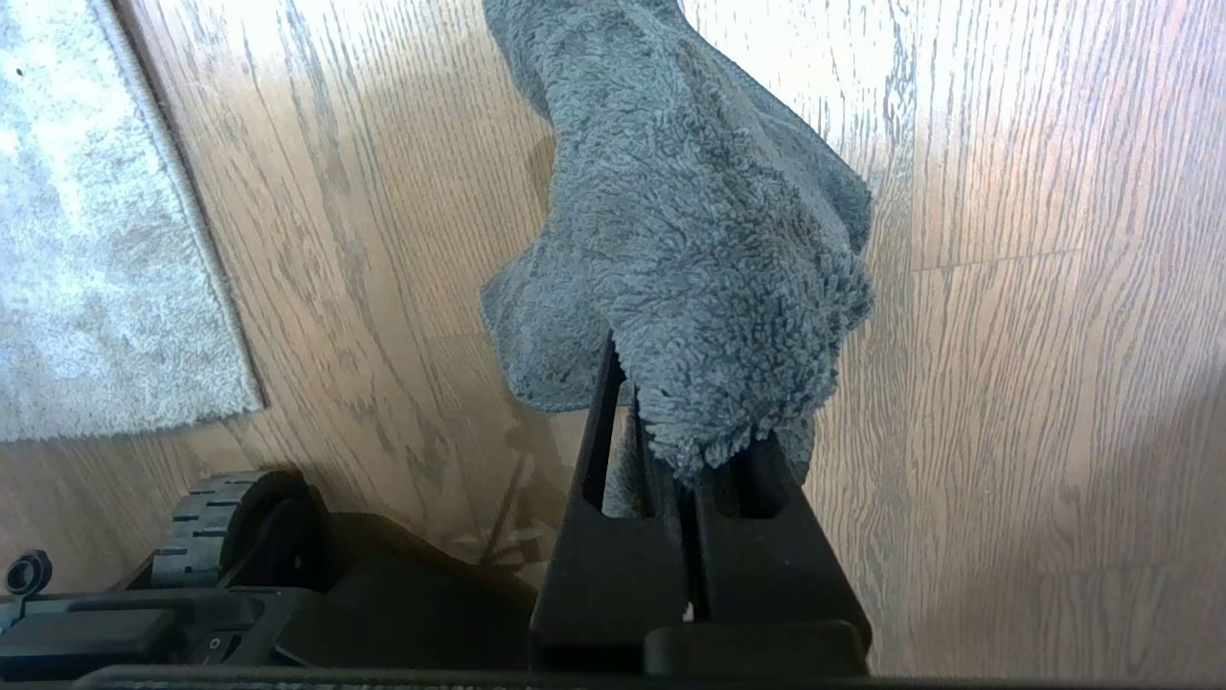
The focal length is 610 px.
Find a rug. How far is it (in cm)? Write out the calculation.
Position in the image: (86, 269)
Edge pixels: (131, 49), (131, 433)
Apparent size = 433 - 49 = 384 px
Actual size: about 28.8 cm
Distance from the camera = focal length * actual size / apparent size = 610 * 28.8 / 384 = 45.8 cm
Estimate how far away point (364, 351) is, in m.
0.495
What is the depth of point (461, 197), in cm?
44.8
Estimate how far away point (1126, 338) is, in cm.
48.7
